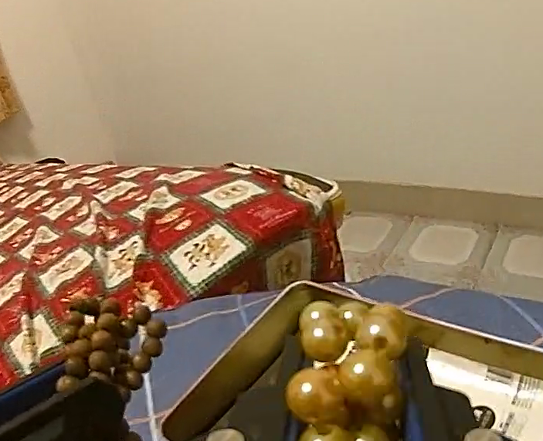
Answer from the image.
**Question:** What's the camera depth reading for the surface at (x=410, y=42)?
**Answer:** 124 cm

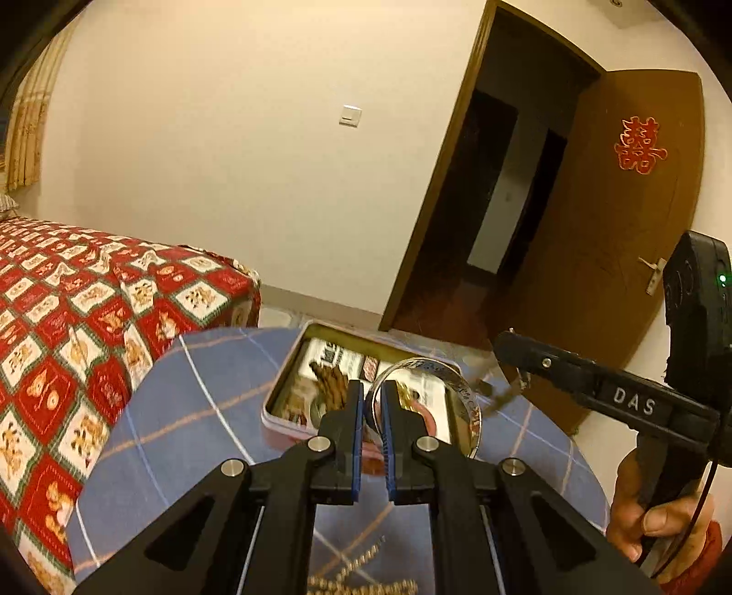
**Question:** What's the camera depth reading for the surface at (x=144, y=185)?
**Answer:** 110 cm

